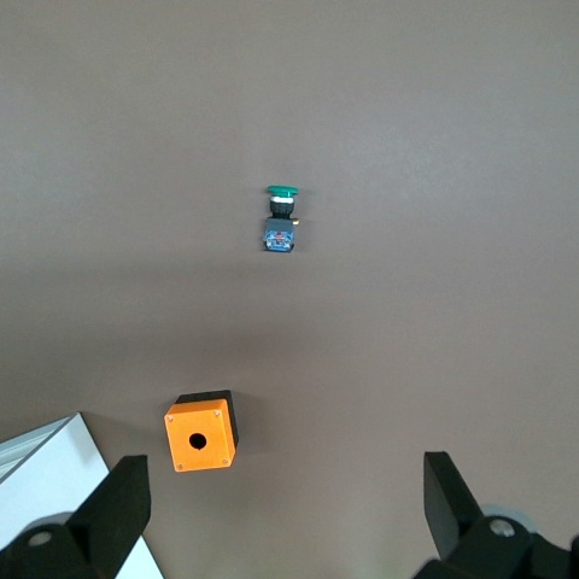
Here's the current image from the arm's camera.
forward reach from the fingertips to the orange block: 40 centimeters.
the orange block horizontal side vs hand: Left.
